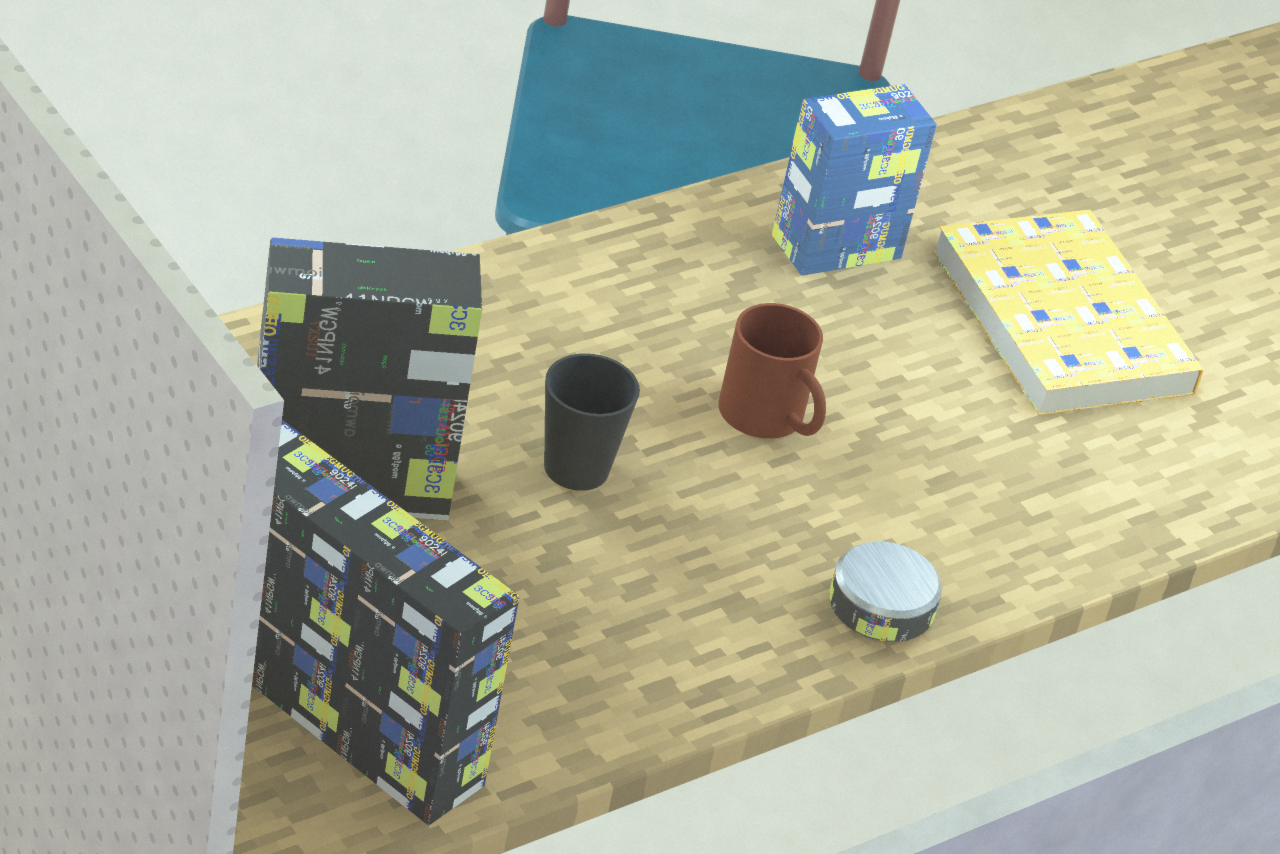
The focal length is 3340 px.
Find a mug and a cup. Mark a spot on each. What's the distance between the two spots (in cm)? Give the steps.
Mug: pixel (773, 373), depth ≈ 271.1 cm
Cup: pixel (586, 418), depth ≈ 261.0 cm
Offset in the image plane ≈ 15.5 cm
Depth offset = 271.1 - 261.0 = 10.1 cm
Distance = √(offset in the image plane² + depth offset²) = √(15.5² + 10.1²) = 18.5 cm
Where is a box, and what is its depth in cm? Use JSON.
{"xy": [375, 359], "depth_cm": 250.9}
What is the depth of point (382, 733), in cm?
237.1
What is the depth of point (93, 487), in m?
2.187
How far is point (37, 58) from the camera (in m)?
4.512
